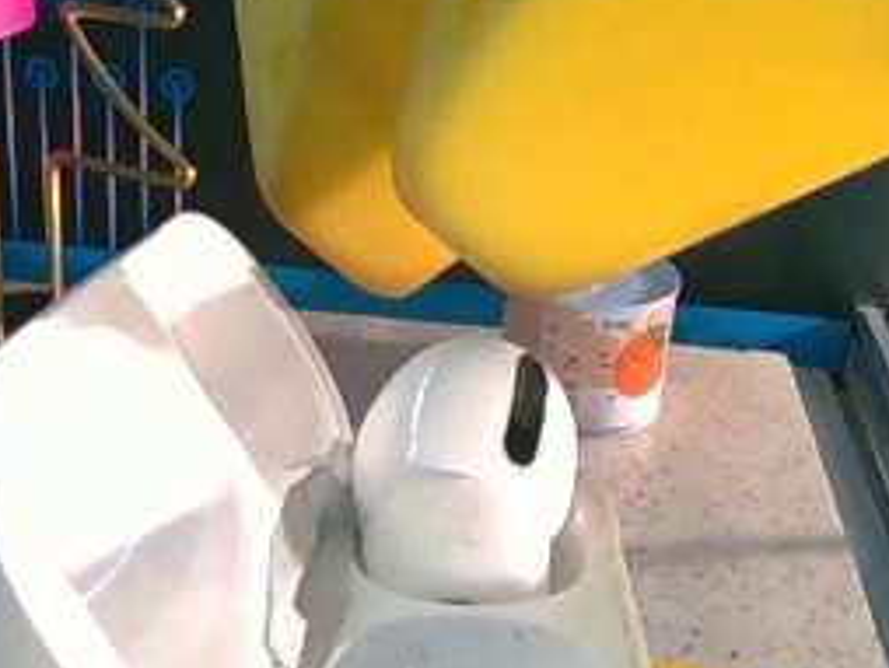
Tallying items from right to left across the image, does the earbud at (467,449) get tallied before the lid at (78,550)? Yes
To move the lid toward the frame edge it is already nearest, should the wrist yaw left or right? Right
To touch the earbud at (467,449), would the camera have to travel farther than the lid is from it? Yes
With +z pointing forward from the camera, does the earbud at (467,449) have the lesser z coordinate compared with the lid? No
